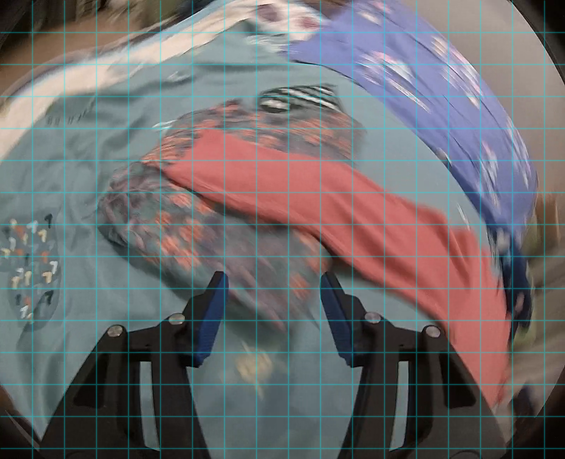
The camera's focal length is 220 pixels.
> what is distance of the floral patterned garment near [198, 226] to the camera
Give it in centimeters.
17.8 centimeters
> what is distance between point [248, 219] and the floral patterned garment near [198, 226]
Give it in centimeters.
4.4 centimeters
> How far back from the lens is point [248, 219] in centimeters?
18.8 centimeters
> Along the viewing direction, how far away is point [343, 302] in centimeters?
8.9 centimeters
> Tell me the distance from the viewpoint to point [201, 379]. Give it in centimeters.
12.1 centimeters
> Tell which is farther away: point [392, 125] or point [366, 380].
point [392, 125]
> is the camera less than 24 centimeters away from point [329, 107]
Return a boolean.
false
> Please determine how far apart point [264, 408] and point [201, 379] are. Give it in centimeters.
5.0 centimeters
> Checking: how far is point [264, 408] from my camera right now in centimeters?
11.0 centimeters
